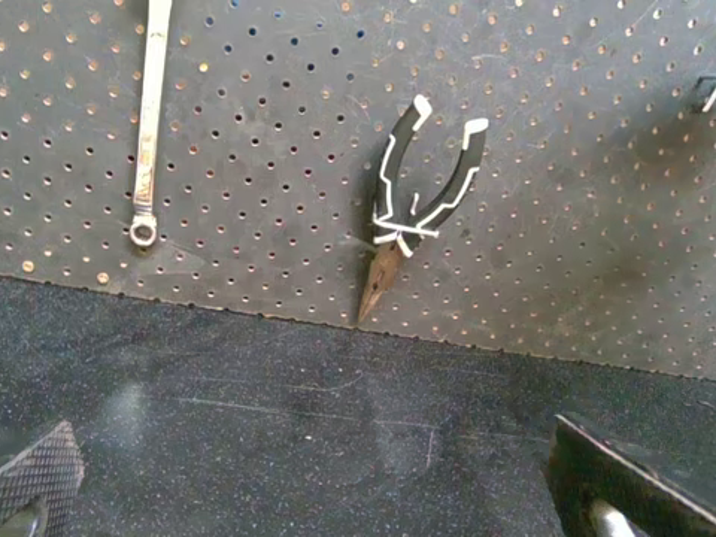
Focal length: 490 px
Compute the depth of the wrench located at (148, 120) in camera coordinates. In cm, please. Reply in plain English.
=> I'd say 29.2 cm.
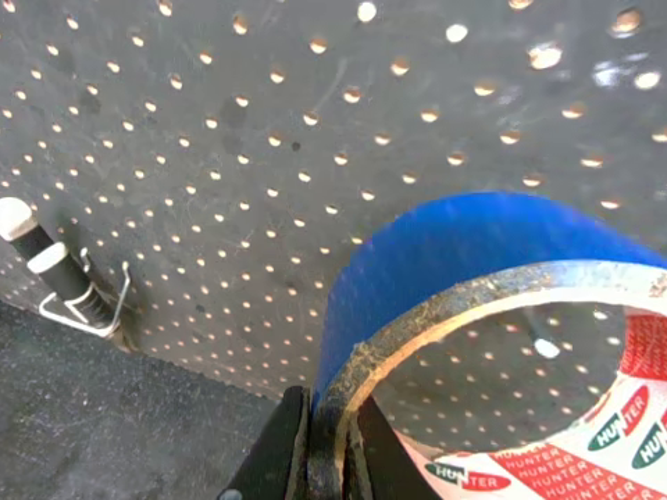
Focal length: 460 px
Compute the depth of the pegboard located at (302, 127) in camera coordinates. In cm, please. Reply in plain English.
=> I'd say 16.2 cm.
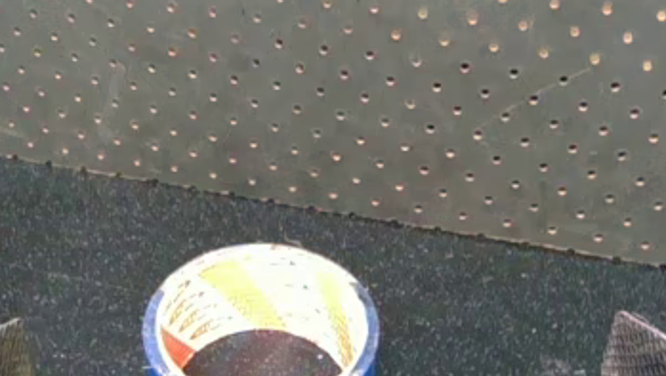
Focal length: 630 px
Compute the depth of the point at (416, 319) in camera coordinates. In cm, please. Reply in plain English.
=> I'd say 32.3 cm.
